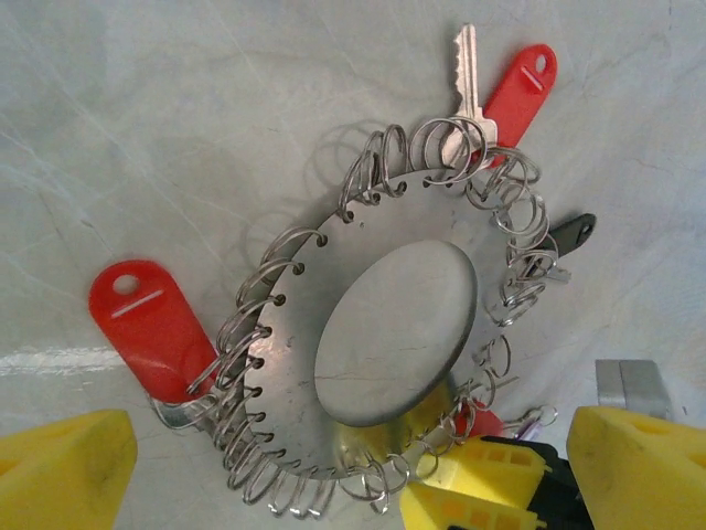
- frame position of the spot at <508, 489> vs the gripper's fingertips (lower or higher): Lower
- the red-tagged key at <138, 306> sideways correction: Left: 5.7 centimetres
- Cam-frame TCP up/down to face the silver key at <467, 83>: Up
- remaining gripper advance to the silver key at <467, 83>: 9.6 centimetres
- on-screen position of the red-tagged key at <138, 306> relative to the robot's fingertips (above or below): Above
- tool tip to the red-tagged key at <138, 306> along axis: 3.1 centimetres
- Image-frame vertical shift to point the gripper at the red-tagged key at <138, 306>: Up
